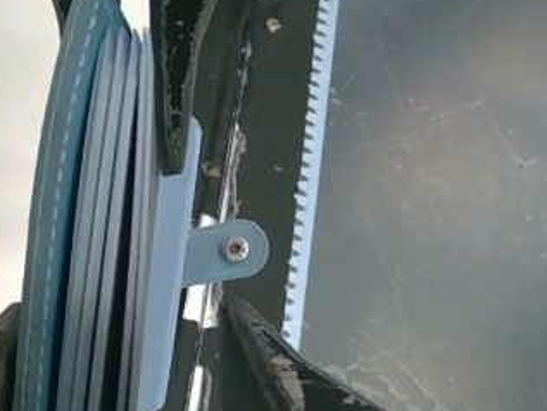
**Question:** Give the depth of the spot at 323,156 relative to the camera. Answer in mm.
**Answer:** approximately 535 mm

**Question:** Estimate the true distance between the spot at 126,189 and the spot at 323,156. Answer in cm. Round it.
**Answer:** approximately 42 cm

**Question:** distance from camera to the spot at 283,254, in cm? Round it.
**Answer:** approximately 49 cm

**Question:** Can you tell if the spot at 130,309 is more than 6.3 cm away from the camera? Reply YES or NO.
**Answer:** YES

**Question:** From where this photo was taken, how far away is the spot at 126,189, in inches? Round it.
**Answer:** approximately 5 in

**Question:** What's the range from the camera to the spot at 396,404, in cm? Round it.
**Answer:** approximately 50 cm

